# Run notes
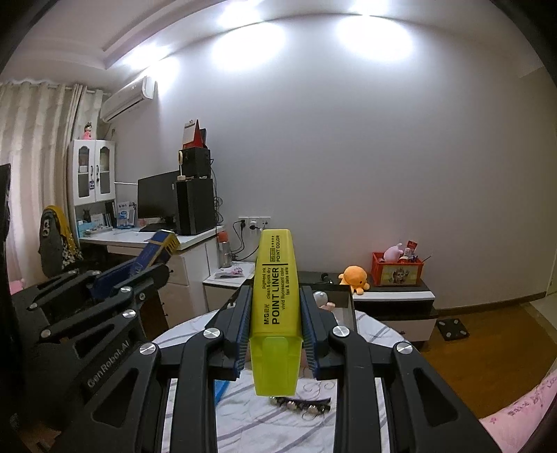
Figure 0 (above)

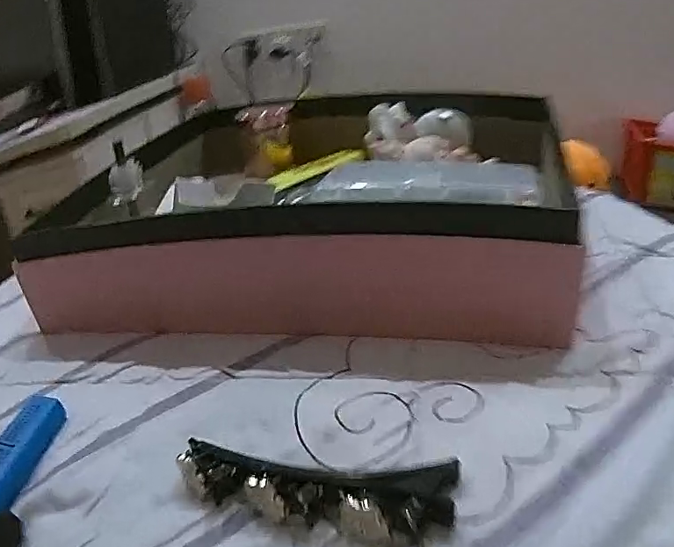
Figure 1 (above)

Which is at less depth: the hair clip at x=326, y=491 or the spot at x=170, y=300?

the hair clip at x=326, y=491

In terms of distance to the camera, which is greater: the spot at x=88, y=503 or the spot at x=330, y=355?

the spot at x=330, y=355

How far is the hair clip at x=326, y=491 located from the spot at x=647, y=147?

1.11 m

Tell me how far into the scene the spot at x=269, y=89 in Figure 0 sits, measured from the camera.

1.28 m

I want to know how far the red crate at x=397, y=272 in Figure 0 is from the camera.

1.15 m

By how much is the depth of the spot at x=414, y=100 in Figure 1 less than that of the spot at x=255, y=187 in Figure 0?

1.09 m

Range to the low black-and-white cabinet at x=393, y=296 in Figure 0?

1.05 m

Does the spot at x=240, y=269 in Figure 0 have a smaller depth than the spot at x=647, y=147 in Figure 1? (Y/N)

N

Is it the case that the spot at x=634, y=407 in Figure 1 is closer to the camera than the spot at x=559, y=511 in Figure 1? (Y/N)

N

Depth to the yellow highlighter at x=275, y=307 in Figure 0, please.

0.10 m

